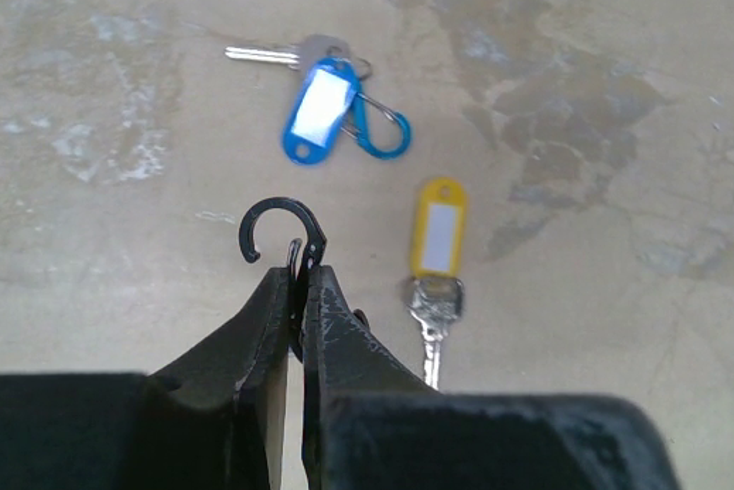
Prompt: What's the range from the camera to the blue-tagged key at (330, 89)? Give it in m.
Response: approx. 0.236 m

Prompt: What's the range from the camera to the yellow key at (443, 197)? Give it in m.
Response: approx. 0.248 m

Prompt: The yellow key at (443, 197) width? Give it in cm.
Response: approx. 2.3 cm

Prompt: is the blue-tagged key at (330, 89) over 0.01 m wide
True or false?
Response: true

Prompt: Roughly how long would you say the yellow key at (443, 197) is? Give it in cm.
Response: approx. 4.4 cm

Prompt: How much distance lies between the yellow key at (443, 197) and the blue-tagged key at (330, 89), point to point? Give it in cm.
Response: approx. 7.0 cm

